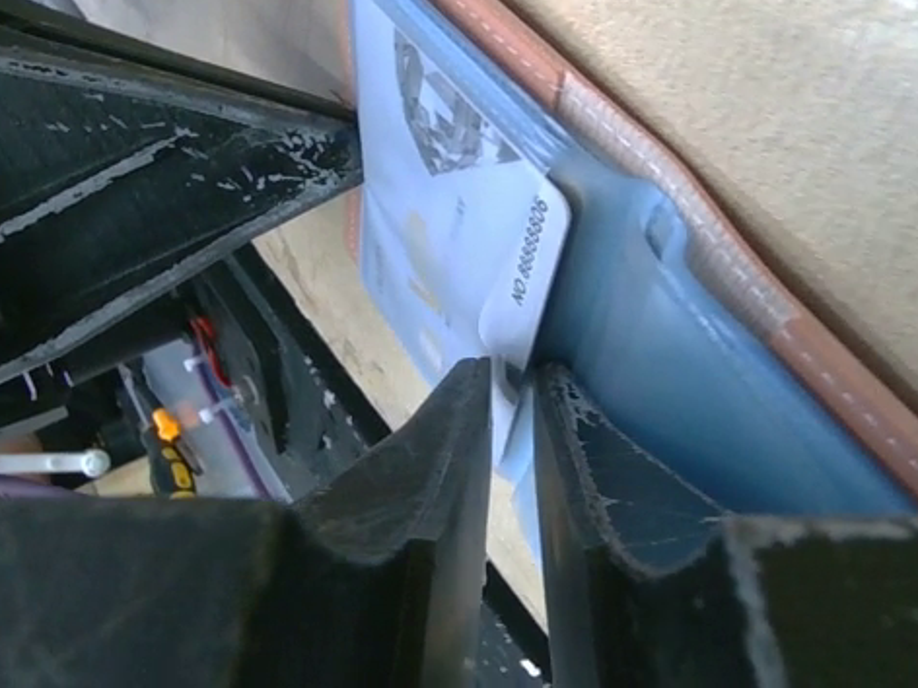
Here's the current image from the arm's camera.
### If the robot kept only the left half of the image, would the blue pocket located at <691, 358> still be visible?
No.

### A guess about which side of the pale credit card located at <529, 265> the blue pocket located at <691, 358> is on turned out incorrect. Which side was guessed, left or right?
Left.

